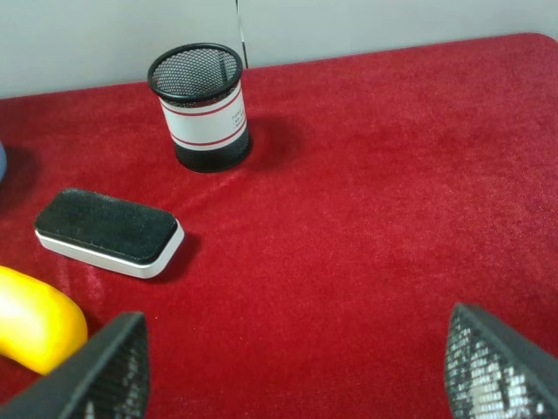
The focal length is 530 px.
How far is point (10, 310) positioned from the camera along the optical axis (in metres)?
0.389

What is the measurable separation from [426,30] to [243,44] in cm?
22.9

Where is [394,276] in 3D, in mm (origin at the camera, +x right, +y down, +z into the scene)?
(95, 56, 444)

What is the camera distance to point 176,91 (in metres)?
0.502

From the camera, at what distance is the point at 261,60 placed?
676 mm

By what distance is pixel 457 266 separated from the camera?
1.465ft

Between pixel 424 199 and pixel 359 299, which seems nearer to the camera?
pixel 359 299

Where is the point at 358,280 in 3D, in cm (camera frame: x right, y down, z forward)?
(6.5, 5.9, 44.4)

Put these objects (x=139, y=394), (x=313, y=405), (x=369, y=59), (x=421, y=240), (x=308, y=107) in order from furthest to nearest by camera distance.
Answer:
(x=369, y=59), (x=308, y=107), (x=421, y=240), (x=313, y=405), (x=139, y=394)

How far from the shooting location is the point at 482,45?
652mm

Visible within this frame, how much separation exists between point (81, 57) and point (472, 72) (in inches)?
18.38

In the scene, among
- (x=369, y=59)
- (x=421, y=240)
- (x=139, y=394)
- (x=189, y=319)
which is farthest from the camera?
(x=369, y=59)

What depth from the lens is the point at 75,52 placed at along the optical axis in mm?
650

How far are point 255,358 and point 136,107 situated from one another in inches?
13.60

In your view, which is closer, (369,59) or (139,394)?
(139,394)

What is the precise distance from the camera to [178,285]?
454 mm

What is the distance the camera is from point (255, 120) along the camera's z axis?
1.932 feet

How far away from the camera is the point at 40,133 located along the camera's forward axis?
59.8 cm

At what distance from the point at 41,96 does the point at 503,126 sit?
1.729 feet

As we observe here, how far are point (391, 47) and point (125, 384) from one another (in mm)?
653

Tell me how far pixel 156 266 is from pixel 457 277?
249 millimetres

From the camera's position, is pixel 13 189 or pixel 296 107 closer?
pixel 13 189

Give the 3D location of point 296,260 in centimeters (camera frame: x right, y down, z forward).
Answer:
(1.4, 4.4, 46.2)
